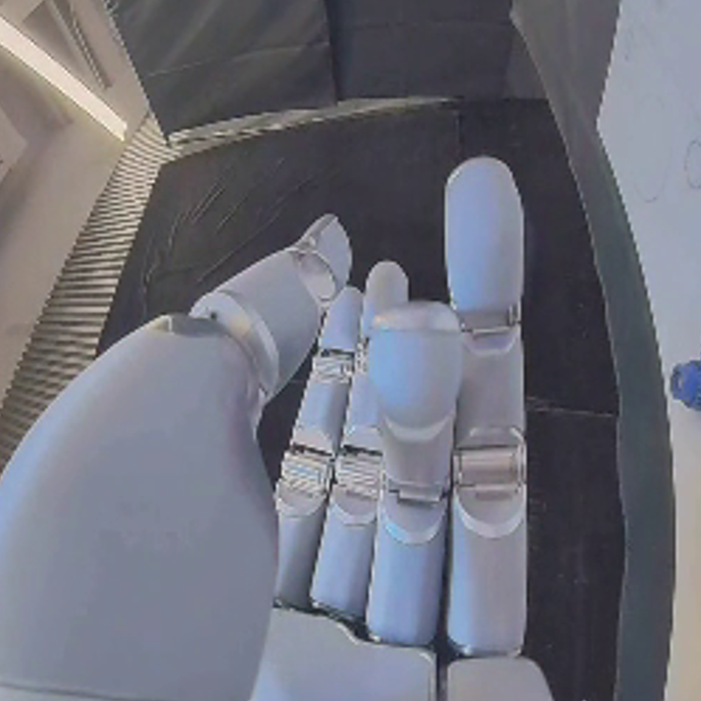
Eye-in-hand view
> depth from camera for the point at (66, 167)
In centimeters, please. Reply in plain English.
The camera is separated from the point at (66, 167) by 151.5 cm.
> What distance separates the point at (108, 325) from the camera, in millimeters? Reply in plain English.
The point at (108, 325) is at a depth of 959 mm.
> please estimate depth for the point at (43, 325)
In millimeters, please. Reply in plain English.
The depth of the point at (43, 325) is 1033 mm.
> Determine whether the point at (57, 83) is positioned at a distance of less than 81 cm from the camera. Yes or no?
No.
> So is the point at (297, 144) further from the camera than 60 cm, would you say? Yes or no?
Yes.
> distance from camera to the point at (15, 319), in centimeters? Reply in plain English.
From the viewpoint of this photo, the point at (15, 319) is 114.3 cm away.
